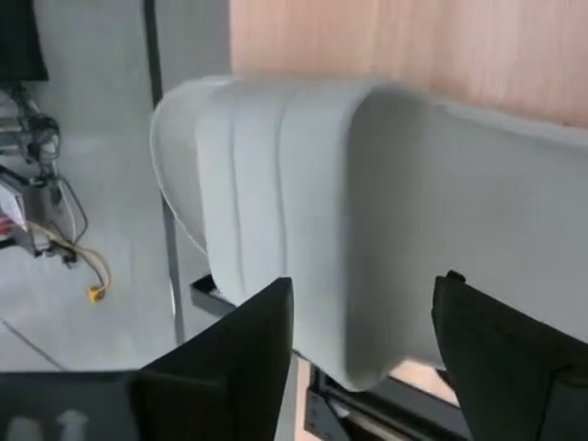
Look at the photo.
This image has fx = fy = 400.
The offset in depth of point (203, 169) relative to point (224, 354) is 7 centimeters.
The distance of point (203, 169) from point (557, 178) is about 12 centimeters.
Seen from the camera, point (577, 355) lies at a depth of 6 centimeters.
From the lens, point (11, 175) is about 265 centimeters away.
The camera is separated from point (113, 235) by 238 centimeters.
Seen from the camera, point (557, 178) lies at a depth of 12 centimeters.
